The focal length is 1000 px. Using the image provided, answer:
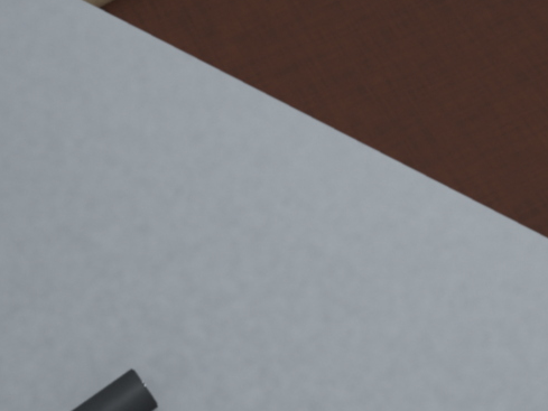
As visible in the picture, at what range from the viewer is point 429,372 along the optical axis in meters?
0.228

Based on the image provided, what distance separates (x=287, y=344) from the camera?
23.2 centimetres

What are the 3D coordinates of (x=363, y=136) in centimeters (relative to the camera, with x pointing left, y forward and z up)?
(-5.4, 60.2, 4.2)

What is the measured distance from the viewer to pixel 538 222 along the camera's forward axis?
0.570m

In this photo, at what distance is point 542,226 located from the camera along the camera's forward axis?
1.865ft

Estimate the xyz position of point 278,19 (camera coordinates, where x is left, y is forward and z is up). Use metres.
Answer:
(-0.003, 0.645, 0.120)

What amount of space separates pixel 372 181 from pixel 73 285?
7.8 centimetres

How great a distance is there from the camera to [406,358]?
0.752 feet

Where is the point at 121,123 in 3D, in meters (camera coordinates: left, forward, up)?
(0.040, 0.262, 0.021)

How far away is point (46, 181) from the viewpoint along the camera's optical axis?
256 millimetres

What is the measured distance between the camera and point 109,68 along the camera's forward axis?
0.271m

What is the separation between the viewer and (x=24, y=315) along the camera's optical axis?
0.239 meters

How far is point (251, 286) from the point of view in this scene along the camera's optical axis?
0.239 meters

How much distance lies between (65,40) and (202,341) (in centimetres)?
9.7

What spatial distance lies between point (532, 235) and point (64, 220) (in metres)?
0.115
